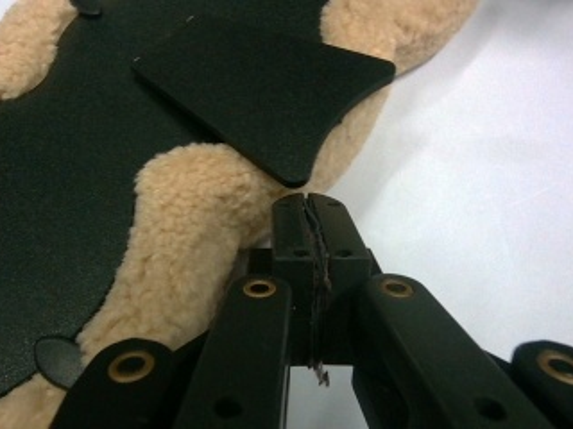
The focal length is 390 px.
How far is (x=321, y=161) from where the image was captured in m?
0.102

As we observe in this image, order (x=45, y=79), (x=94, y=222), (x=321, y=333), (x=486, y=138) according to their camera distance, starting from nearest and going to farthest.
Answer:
(x=321, y=333) < (x=94, y=222) < (x=45, y=79) < (x=486, y=138)

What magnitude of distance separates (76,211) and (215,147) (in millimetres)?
40

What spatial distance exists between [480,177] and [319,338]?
91 millimetres

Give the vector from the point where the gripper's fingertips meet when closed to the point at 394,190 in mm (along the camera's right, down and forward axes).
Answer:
(32, -16, 18)

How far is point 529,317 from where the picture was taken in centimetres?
11.2

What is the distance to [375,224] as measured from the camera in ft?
0.411

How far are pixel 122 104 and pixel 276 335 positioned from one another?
0.091 metres

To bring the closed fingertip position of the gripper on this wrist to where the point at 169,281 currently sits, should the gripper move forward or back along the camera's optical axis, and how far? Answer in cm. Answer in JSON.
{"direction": "back", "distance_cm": 2.7}

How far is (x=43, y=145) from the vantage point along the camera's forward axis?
10.9 centimetres

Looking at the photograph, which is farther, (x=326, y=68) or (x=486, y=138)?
(x=486, y=138)

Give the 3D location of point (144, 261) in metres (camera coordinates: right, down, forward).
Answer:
(-0.033, 0.011, 0.088)

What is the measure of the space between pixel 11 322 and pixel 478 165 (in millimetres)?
145

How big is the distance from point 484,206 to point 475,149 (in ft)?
0.076

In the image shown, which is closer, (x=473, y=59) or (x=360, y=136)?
(x=360, y=136)

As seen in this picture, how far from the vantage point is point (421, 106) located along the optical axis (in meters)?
0.149

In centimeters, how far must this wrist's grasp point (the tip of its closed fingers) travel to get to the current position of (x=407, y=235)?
3.5

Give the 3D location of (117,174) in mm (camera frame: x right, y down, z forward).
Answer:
(-46, -11, 104)

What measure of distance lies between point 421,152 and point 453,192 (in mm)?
18

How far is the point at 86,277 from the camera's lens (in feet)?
0.296

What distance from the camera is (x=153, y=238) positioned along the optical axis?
0.296ft

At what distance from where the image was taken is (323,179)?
4.45 inches

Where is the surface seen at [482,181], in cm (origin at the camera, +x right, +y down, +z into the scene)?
(6.6, -1.1, 13.3)

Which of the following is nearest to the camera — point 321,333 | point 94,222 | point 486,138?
point 321,333

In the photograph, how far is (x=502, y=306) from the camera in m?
0.113

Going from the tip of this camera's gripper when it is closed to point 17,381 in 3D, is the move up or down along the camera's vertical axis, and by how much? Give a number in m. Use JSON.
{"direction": "down", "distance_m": 0.028}

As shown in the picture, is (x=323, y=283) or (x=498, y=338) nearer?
(x=323, y=283)
